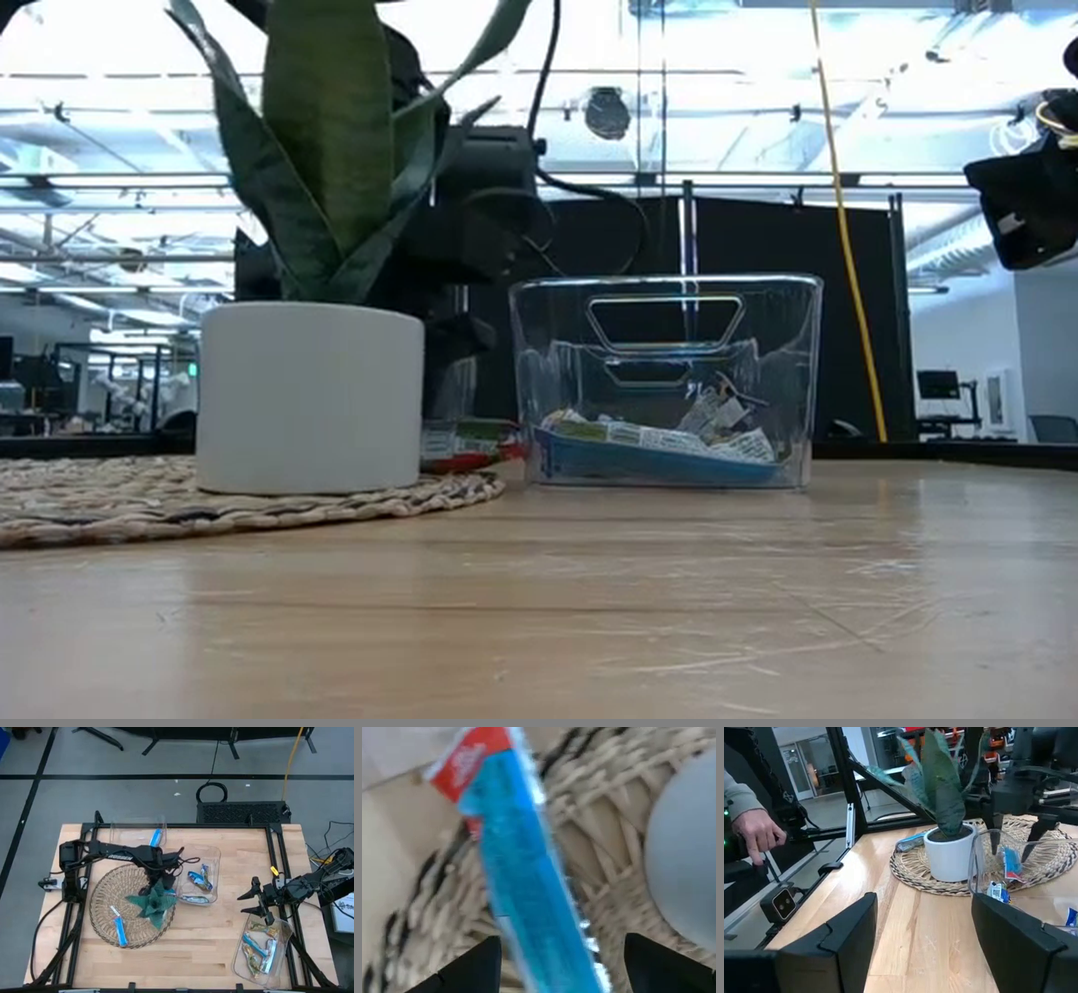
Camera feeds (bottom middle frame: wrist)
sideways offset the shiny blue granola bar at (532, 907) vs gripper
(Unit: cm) Roughly 1 centimetre to the left.
